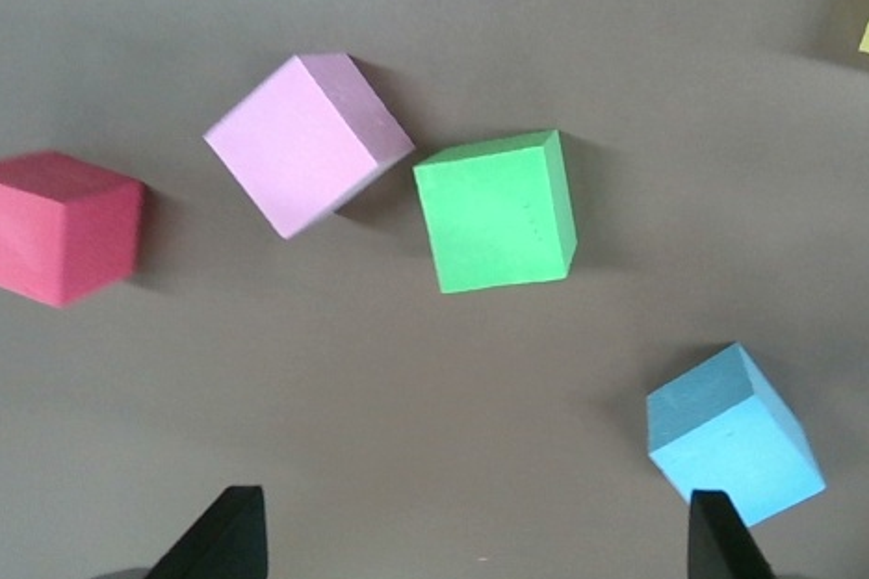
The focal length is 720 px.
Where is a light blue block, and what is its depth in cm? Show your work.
Location: (725, 435)
Opposite edges: (685, 374), (769, 514)
Size in the image = √((769 − 685)² + (514 − 374)²) = 163 px
Physical size ≈ 8.0 cm
Distance = focal length × physical size ÷ size in the image = 720 × 8.0 ÷ 163 = 35.3 cm
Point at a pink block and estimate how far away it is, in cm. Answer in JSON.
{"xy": [47, 221], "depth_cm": 36.4}
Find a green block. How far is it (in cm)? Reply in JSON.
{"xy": [492, 195], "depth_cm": 32.1}
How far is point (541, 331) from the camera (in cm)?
40.3
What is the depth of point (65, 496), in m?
0.50
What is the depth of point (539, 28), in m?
0.35
